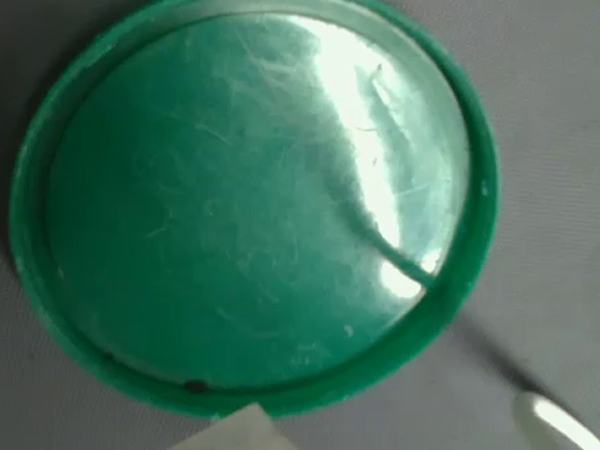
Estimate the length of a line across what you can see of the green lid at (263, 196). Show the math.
Real size ≈ 9.1 cm
Edges: (11, 196), (499, 196)
Apparent size = 499 - 11 = 488 px
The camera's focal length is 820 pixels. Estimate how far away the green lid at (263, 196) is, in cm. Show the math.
Distance from the camera = focal length · real size / apparent size = 820 · 9.1 / 488 = 15.3 cm
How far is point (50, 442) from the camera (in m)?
0.177
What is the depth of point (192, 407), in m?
0.170
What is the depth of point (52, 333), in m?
0.161
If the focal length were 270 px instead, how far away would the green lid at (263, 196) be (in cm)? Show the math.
Distance from the camera = focal length · real size / apparent size = 270 · 9.1 / 488 = 5.0 cm
